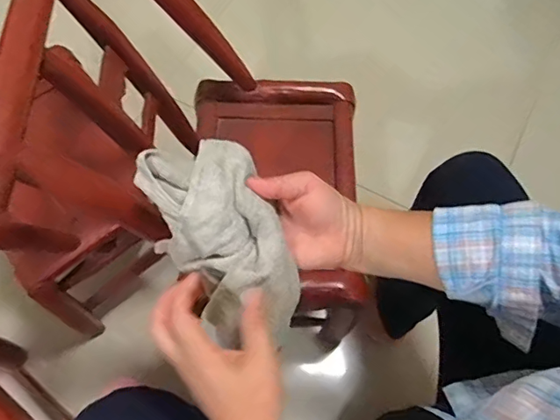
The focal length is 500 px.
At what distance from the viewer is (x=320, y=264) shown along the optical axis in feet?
1.505

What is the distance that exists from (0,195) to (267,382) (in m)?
0.244

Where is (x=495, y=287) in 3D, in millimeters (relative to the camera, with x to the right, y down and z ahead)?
(172, 62, 403)

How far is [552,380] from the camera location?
0.994 ft

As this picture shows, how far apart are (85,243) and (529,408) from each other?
0.615 metres

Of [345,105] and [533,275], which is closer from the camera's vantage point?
[533,275]

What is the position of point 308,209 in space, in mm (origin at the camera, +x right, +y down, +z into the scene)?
(25, -1, 440)

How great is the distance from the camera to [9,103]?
0.411 m

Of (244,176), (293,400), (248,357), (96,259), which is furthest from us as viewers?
(293,400)

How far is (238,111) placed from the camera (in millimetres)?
815

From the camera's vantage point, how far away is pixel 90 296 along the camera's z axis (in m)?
0.861

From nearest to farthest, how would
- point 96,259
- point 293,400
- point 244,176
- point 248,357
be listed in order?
point 248,357, point 244,176, point 96,259, point 293,400

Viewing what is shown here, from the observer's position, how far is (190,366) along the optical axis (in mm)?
380

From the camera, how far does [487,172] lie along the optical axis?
2.042ft

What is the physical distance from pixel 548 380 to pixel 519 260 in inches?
4.37

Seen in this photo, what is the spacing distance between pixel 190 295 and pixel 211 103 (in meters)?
0.489

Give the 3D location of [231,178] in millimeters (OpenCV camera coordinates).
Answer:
(-41, -26, 420)

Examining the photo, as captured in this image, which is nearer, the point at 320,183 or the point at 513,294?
the point at 513,294

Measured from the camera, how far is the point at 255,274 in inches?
16.44

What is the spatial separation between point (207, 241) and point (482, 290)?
228mm

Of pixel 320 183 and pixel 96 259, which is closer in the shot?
pixel 320 183

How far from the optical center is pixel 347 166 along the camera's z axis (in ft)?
2.621

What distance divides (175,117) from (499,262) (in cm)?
47.0
